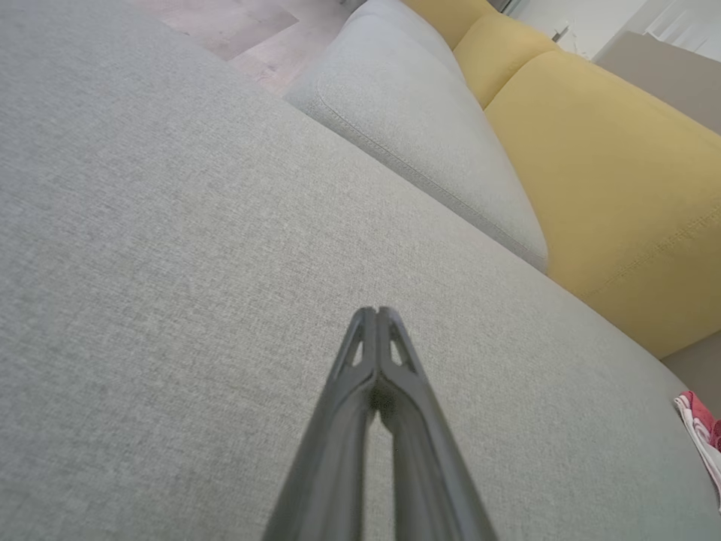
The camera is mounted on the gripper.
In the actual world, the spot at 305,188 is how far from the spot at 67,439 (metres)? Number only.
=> 0.199
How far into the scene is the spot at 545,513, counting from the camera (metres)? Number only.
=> 0.197
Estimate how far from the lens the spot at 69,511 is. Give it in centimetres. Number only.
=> 10.5
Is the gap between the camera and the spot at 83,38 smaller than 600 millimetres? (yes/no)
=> yes
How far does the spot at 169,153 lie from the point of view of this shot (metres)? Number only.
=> 0.217
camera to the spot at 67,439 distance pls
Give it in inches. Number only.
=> 4.5
